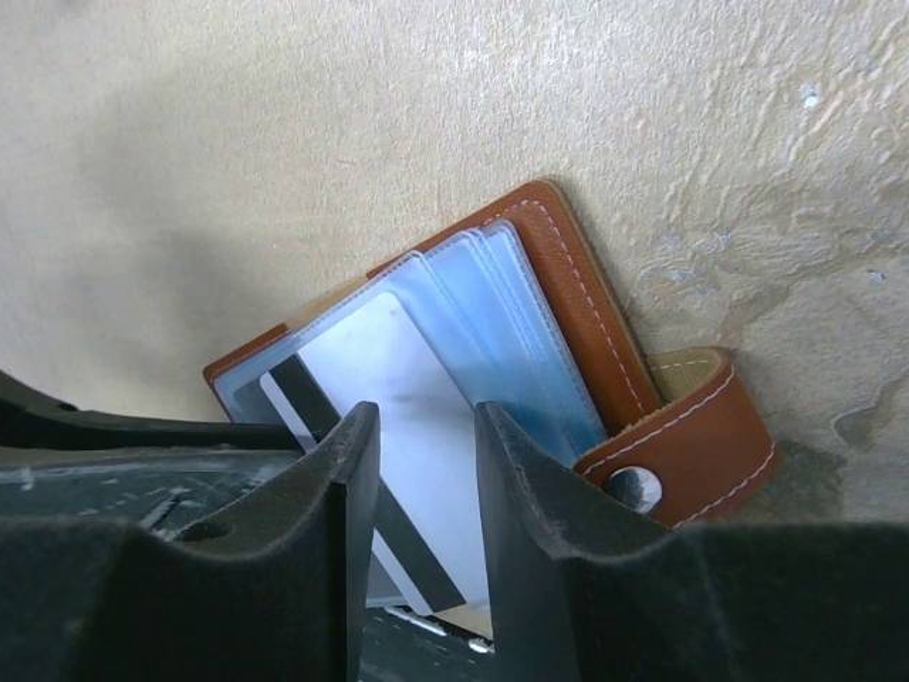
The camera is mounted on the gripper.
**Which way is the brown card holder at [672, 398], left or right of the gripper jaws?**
That's right.

